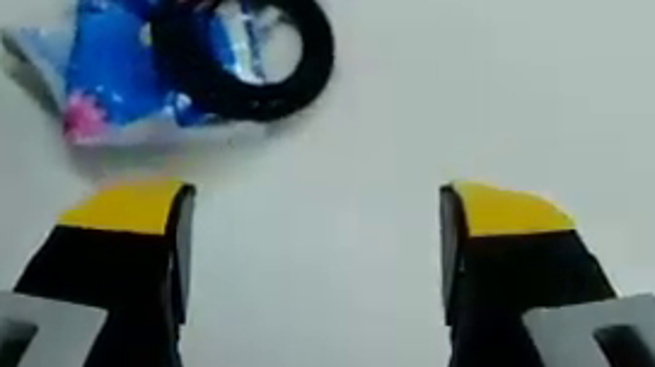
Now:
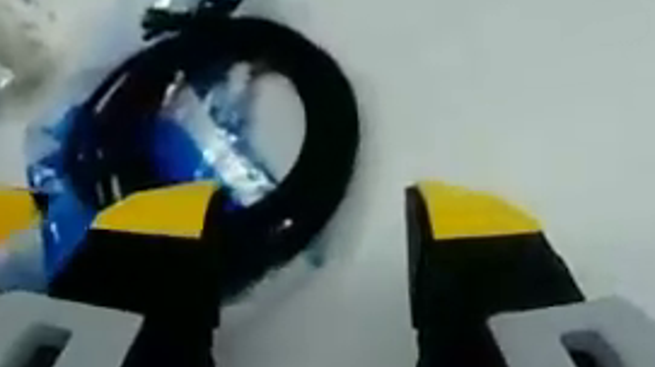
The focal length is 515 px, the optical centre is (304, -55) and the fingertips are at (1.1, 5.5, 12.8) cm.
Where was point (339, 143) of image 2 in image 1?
[319, 81]
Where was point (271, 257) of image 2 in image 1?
[246, 115]
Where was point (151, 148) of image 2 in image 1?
[202, 21]
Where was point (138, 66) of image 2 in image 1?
out of view
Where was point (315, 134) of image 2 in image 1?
[301, 71]
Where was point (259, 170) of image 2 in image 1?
[258, 72]
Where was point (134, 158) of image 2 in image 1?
[189, 21]
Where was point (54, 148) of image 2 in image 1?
out of view
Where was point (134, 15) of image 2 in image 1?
out of view
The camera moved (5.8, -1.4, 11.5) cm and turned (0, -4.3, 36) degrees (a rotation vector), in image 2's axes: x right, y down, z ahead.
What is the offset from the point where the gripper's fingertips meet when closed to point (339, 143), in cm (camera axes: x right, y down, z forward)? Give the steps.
In image 1: (319, 81)
Lens distortion: small
With the camera's turn undone = (319, 81) rotated by (0, 4.3, -36) degrees = (433, 35)
Disparity in y = 35 - 143 = -108 px
Pixels from centre = 35 - (-55) = 90 px
Depth = (focal length · move down - pixels from centre · move ahead) / disparity = (515 · (-1.4) - 90 · 11.5) / (-108) = (-721 - 1035) / (-108) = -1756 / (-108) = 16.3 cm
Right of the camera ≈ 1.1 cm
Down from the camera ≈ 6.6 cm
Offset = (right, down, depth) - fingertips = (1.1, 6.6, 16.3) - (1.1, 5.5, 12.8) = (0.0, 1.1, 3.5) cm
Between the fingers? no
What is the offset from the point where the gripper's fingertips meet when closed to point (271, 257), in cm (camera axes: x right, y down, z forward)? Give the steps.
In image 1: (246, 115)
Lens distortion: too large to triangulate
Depth ≈ 13.5 cm
Right of the camera ≈ -1.0 cm
Down from the camera ≈ 9.4 cm
Offset = (right, down, depth) - fingertips = (-1.0, 9.4, 13.5) - (1.1, 5.5, 12.8) = (-2.1, 3.9, 0.7) cm
Between the fingers? no
